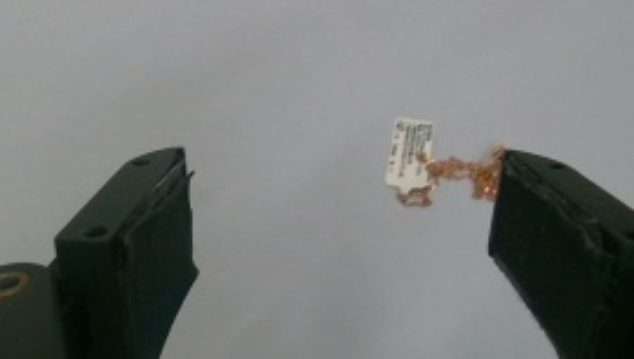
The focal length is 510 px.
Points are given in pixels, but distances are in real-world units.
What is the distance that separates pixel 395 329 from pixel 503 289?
4.1 centimetres

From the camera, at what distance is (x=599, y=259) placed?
2.95 inches

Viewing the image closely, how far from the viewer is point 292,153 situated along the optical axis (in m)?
0.192

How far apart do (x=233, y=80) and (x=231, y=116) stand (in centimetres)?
1.7

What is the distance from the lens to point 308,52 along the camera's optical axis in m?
0.213

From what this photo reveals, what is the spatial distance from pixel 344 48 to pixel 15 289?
0.559 ft

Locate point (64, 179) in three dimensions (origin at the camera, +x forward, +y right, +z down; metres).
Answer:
(0.180, -0.090, 0.000)

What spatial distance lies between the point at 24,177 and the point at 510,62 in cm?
19.8

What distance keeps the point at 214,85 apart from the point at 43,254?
0.287 feet

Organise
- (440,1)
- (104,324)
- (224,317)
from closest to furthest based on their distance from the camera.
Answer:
(104,324) → (224,317) → (440,1)

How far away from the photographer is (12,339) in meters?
0.061

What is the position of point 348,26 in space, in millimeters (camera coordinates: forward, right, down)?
(221, 14, -65)

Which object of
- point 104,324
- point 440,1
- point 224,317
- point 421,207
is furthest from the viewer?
point 440,1

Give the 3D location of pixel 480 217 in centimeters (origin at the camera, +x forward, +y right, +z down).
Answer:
(18.7, 6.0, 1.4)

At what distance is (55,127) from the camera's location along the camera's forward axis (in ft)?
0.618

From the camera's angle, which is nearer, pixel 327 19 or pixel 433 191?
pixel 433 191

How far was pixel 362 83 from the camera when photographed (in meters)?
0.209

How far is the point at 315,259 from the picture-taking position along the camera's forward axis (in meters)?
0.175

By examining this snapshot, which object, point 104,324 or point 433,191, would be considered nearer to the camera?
point 104,324

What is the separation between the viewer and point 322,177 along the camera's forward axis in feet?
0.620

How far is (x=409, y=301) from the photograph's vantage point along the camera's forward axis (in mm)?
172

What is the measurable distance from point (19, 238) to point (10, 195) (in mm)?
17
